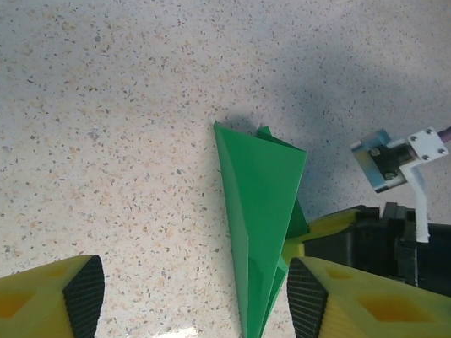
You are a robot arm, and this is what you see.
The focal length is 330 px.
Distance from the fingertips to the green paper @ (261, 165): 0.172 metres.
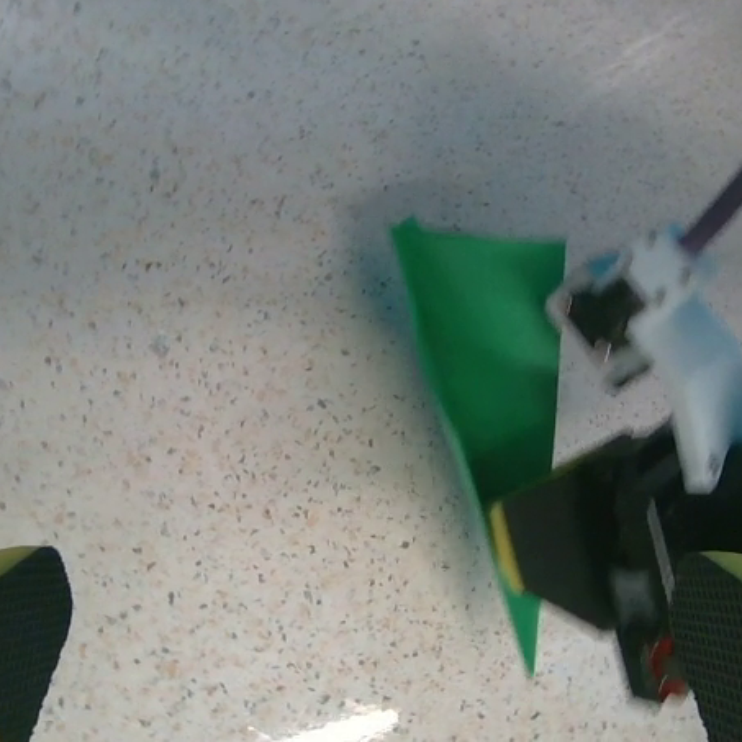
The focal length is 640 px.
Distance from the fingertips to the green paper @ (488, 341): 0.178 metres.
